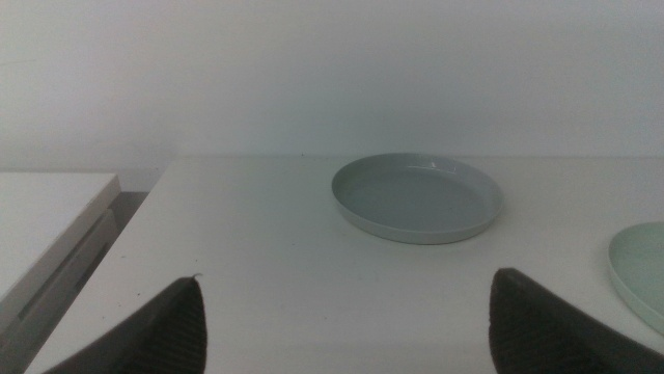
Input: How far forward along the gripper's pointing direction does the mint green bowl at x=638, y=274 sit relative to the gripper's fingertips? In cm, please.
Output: 25.7 centimeters
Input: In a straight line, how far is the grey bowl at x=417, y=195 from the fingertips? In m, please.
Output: 0.429 meters
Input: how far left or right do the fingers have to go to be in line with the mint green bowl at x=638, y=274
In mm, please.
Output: 264 millimeters right
